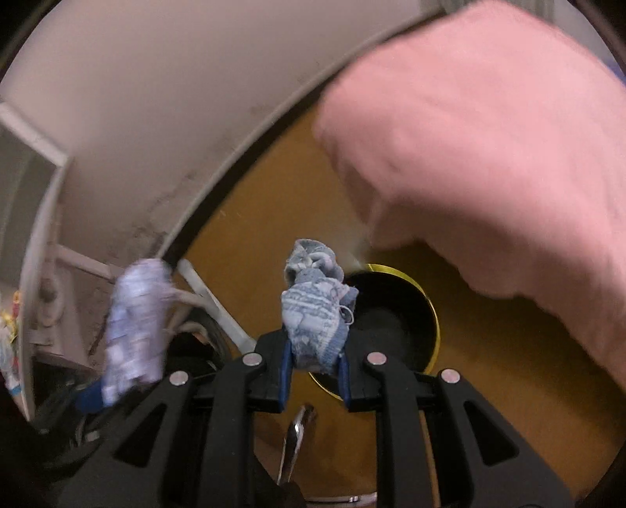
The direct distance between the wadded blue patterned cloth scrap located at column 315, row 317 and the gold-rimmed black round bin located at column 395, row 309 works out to 46.6 centimetres.
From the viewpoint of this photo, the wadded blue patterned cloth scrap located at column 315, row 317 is 9.5 centimetres away.
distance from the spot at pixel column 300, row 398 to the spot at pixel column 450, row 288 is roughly 50.9 centimetres
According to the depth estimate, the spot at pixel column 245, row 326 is 71.5 centimetres from the camera.
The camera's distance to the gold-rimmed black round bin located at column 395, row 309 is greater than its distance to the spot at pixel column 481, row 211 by 28.7 centimetres.
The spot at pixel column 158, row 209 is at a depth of 73.0 centimetres.
